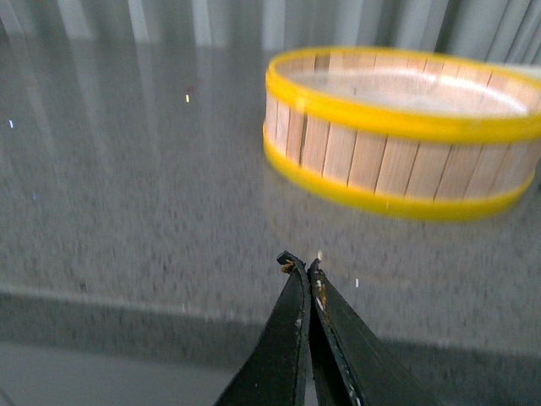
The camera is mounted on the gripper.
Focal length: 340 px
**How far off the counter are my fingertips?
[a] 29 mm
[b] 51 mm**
b

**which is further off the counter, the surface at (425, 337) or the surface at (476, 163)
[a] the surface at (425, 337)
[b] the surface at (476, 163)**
b

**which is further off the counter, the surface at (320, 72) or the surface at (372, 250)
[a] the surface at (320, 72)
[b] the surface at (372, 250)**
a

